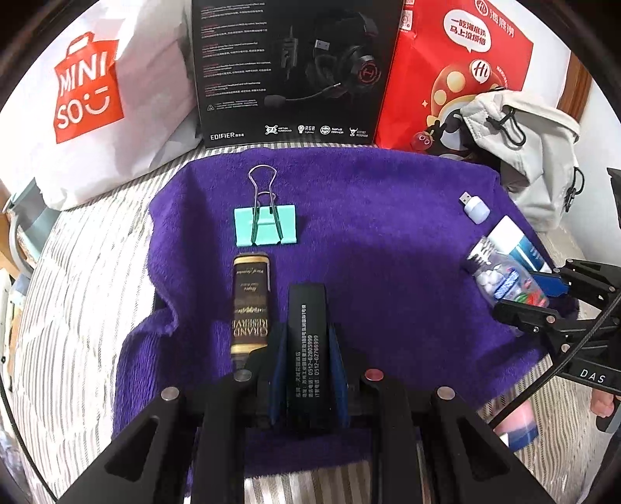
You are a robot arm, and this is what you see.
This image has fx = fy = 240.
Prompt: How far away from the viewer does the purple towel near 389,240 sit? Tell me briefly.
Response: That's 17.3 cm.

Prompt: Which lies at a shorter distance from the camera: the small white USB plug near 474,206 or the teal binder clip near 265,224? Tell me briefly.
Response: It looks like the teal binder clip is nearer.

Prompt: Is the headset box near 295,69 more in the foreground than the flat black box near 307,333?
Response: Nope.

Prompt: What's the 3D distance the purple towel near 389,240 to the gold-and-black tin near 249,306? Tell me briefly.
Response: Best guess: 11.3 cm.

